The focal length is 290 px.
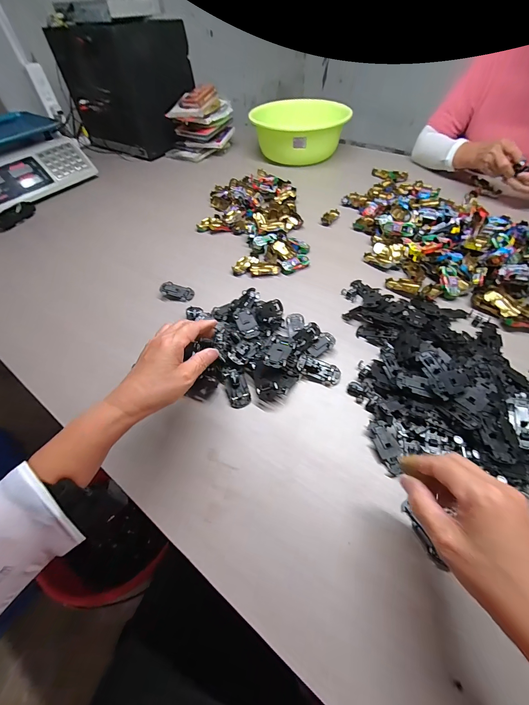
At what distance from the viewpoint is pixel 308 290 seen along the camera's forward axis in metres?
0.563

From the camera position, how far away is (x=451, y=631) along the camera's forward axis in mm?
260

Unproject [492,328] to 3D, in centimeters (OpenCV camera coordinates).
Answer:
(38.2, -4.1, 48.0)

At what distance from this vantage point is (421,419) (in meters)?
0.367

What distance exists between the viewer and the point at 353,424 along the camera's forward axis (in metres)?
0.389

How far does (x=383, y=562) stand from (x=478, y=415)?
210 millimetres

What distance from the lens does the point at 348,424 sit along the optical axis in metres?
0.390

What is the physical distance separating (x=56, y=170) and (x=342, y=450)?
1.099m

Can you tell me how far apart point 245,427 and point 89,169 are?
39.91 inches

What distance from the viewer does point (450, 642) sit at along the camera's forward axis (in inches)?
10.12

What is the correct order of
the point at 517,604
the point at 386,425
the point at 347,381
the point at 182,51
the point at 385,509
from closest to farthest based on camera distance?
1. the point at 517,604
2. the point at 385,509
3. the point at 386,425
4. the point at 347,381
5. the point at 182,51

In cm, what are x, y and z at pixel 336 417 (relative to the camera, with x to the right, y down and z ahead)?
(10.0, 9.0, 39.8)

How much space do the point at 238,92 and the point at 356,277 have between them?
221.8cm

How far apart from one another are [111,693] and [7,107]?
1893 millimetres

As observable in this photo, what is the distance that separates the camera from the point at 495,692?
22.9cm

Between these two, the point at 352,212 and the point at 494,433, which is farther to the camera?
the point at 352,212

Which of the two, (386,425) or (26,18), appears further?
(26,18)

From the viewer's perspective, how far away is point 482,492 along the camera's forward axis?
0.206 m

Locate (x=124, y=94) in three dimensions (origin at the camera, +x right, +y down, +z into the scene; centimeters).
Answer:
(-43.7, -80.2, 89.0)

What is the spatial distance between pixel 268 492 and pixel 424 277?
480mm

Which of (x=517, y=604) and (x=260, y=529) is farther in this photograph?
(x=260, y=529)

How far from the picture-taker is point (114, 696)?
1.161 ft

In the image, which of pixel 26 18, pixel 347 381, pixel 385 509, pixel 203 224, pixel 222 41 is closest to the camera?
pixel 385 509
